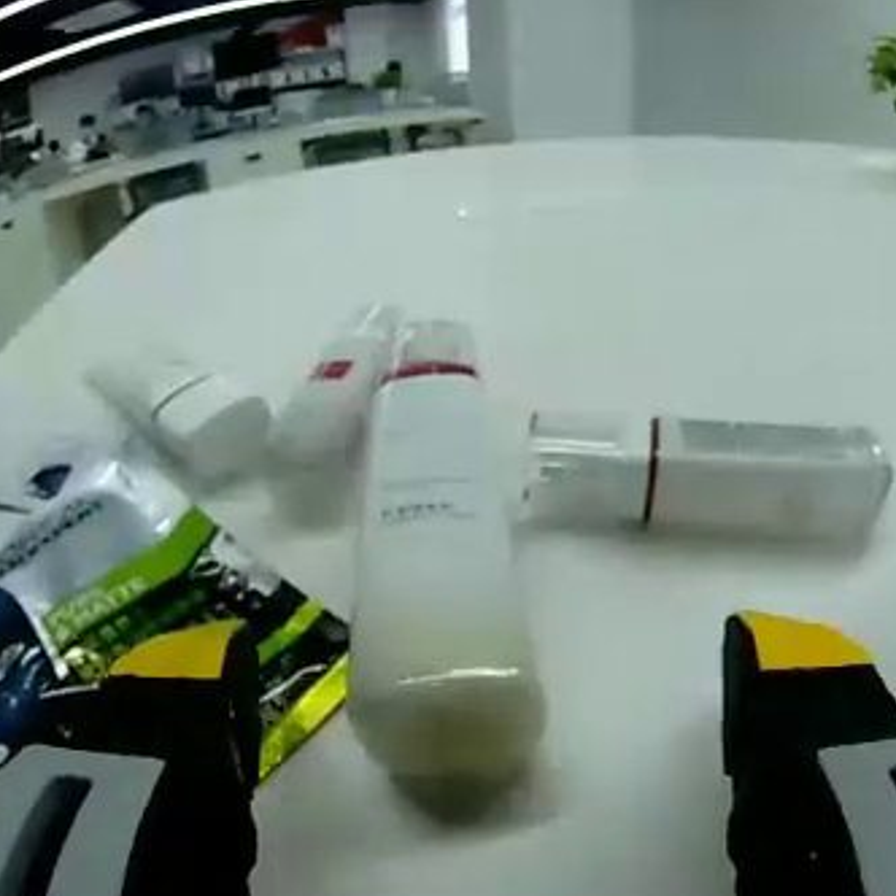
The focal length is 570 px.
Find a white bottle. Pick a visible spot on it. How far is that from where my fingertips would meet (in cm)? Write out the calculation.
Where the fingertips would meet: at (469, 587), depth ≈ 12.4 cm
White bottle: at (443, 670), depth ≈ 9.4 cm
Ahead = object depth - fingertip depth = 9.4 - 12.4 = -3.0 cm
Right of the fingertips ≈ -0.4 cm
Down from the fingertips ≈ 0.5 cm
Straight-line distance = √(ahead² + right² + down²) = √((-3.0)² + (-0.4)² + 0.5²) = 3.1 cm
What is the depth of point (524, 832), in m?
0.093
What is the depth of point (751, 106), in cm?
280.7
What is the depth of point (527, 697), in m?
0.095
